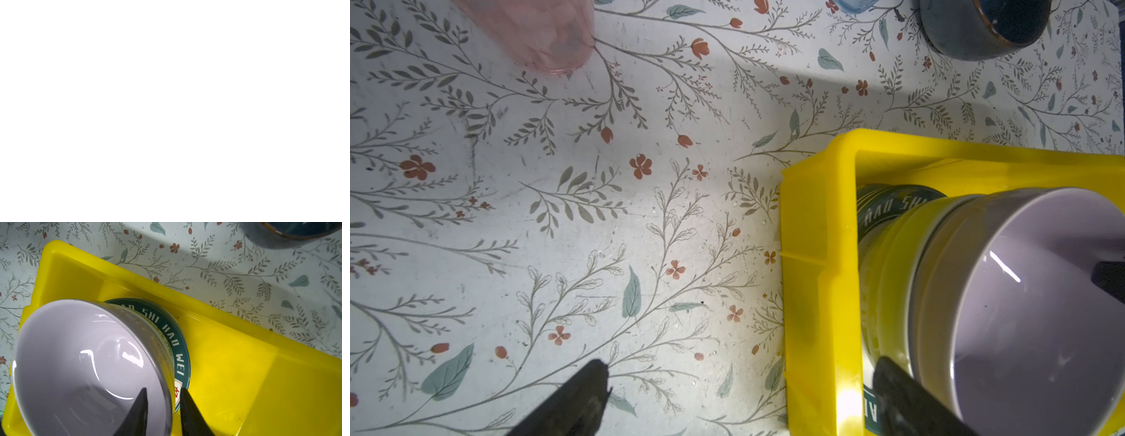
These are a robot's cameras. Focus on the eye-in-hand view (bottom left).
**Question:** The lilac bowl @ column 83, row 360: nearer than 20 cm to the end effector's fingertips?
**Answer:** yep

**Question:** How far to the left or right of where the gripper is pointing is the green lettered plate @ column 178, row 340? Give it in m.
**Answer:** Just about 0.021 m right.

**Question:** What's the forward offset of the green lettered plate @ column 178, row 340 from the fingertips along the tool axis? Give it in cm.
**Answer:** 8.9 cm.

